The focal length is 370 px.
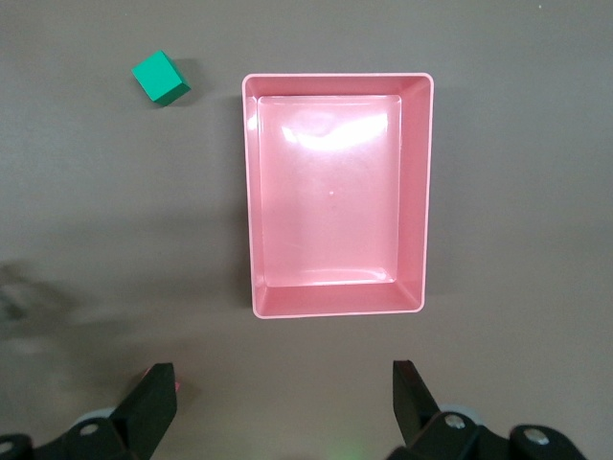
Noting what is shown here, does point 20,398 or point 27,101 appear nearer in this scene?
point 27,101

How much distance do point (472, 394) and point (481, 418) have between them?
56 millimetres

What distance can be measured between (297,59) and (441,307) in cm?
46.0

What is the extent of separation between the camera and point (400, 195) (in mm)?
582

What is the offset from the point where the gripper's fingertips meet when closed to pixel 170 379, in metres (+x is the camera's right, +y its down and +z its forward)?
(-0.043, -0.002, -0.019)

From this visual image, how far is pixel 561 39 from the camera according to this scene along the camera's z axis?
553mm

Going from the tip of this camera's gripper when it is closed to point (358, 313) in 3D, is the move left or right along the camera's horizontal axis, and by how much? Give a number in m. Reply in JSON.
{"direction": "right", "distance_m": 0.081}

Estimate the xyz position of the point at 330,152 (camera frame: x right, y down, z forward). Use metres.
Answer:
(0.034, -0.120, 0.568)

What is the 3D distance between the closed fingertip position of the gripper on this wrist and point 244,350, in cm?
49.5

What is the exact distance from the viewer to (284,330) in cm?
62.5

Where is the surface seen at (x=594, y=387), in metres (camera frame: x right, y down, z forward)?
(0.529, 0.289, 0.680)

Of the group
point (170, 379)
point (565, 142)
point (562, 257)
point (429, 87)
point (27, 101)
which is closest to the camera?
point (170, 379)

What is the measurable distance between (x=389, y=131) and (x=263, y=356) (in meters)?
0.423

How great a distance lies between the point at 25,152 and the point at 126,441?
1.957 feet

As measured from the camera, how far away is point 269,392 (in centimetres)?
64.7

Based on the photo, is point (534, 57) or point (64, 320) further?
point (64, 320)

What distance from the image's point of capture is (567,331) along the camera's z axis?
2.144 feet

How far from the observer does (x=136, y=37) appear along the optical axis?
1.715ft

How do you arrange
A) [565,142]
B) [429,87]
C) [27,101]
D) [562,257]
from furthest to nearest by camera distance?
[562,257] → [565,142] → [27,101] → [429,87]

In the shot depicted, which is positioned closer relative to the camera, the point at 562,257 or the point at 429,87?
the point at 429,87

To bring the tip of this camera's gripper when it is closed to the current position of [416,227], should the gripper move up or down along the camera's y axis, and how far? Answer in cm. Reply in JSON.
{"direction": "up", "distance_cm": 6.5}

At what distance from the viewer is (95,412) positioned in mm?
638

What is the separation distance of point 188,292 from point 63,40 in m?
0.407

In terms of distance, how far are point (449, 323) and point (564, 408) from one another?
0.295 m

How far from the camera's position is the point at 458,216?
0.600 metres

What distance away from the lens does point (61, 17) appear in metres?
0.513

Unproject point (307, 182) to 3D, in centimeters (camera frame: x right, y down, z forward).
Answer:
(-0.1, -7.6, 57.6)
